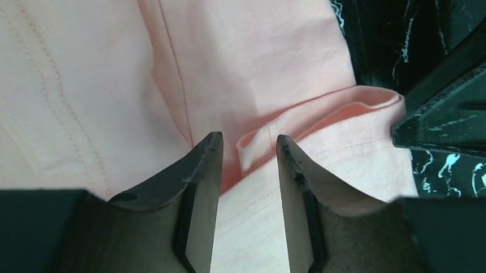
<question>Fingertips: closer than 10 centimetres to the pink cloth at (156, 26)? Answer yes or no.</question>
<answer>Yes.</answer>
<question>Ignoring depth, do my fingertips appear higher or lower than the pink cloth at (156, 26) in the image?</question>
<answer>Lower.</answer>
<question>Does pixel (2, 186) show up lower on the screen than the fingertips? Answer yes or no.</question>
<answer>Yes.</answer>
